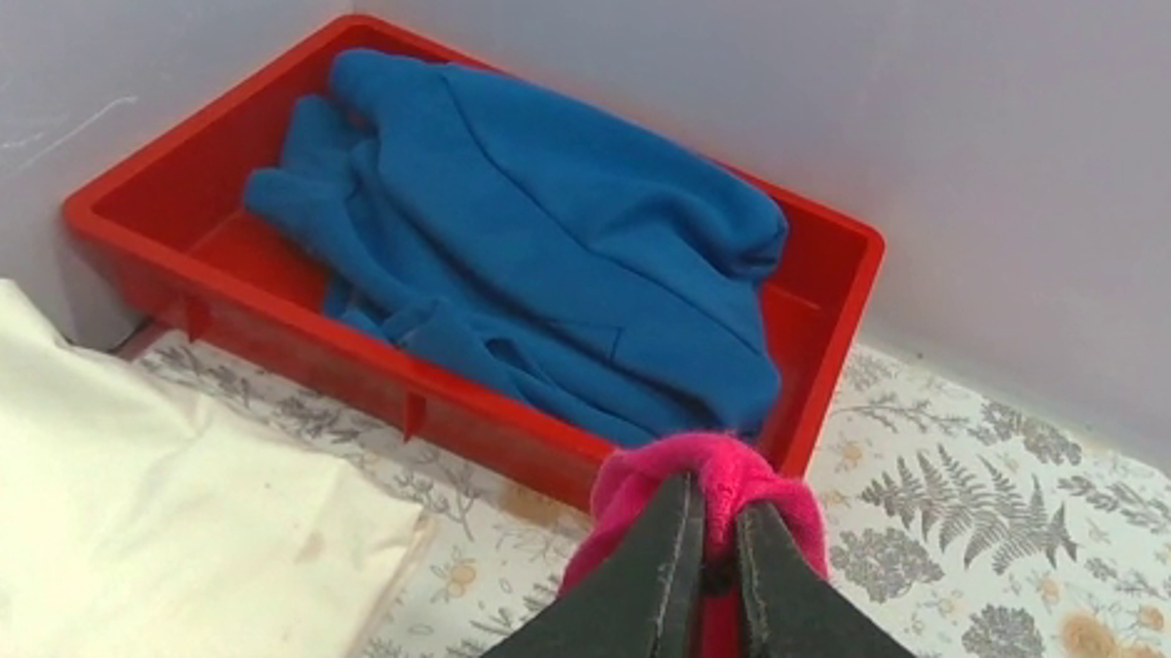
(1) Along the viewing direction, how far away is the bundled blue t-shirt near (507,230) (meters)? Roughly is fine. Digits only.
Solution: 0.60
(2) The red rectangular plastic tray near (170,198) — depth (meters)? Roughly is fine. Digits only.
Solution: 0.59
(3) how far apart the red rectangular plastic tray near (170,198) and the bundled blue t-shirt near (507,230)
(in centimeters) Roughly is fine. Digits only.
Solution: 20
